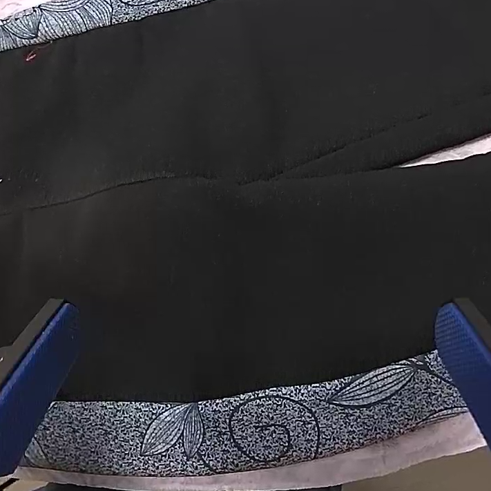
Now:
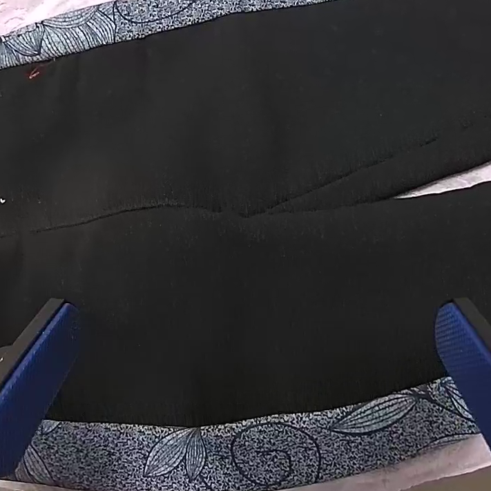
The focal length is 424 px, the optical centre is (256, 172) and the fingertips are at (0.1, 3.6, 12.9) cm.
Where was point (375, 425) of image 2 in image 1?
[373, 397]
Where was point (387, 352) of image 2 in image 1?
[384, 321]
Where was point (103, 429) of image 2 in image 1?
[99, 407]
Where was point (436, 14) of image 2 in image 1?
out of view
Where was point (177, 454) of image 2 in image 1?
[175, 430]
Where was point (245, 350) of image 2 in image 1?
[242, 321]
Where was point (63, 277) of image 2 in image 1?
[62, 250]
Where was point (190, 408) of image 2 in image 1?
[188, 384]
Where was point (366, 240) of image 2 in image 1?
[361, 209]
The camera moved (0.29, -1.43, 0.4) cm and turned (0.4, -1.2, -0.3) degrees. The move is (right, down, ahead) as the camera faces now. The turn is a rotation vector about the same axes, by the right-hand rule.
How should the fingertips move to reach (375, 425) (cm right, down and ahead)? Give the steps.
Same point in image 1: (373, 397)
Lens distortion: too large to triangulate
Depth by eye ≈ 20.0 cm
Right of the camera ≈ 6.7 cm
Down from the camera ≈ 14.2 cm
From the fingertips = (right, down, depth) − fingertips = (6.7, 14.2, 20.0) − (0.1, 3.6, 12.9) = (6.6, 10.6, 7.1) cm
Is that point where the fingertips would close? no
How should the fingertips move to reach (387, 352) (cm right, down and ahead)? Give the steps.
Same point in image 1: (384, 321)
Lens distortion: too large to triangulate
Depth by eye ≈ 20.8 cm
Right of the camera ≈ 7.1 cm
Down from the camera ≈ 9.8 cm
From the fingertips = (right, down, depth) − fingertips = (7.1, 9.8, 20.8) − (0.1, 3.6, 12.9) = (7.0, 6.2, 7.9) cm
Is that point where the fingertips would close? no
